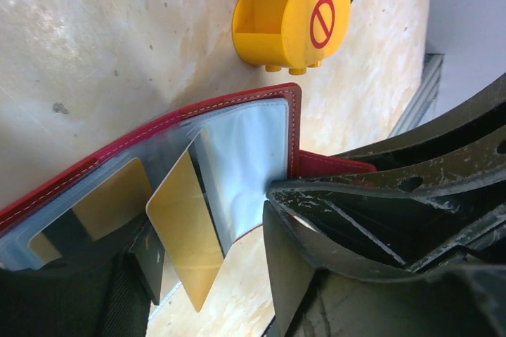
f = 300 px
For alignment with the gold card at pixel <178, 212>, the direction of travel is left.
